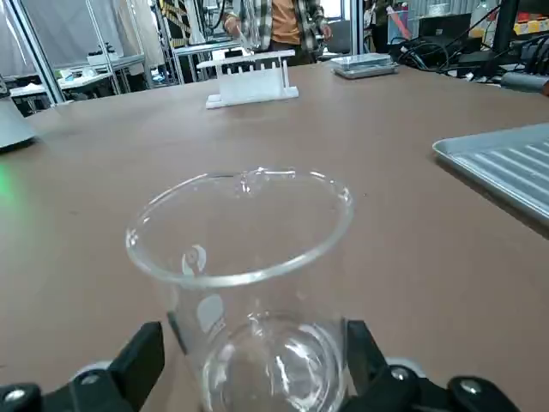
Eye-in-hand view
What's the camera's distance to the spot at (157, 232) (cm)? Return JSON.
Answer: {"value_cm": 27.4}
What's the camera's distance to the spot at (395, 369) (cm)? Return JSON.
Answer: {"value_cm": 9.8}
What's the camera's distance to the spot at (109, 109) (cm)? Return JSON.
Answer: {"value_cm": 98.7}
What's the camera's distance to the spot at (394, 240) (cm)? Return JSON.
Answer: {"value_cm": 25.2}
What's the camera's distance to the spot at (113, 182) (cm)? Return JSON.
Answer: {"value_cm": 44.2}
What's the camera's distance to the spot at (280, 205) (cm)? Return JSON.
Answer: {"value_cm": 25.5}
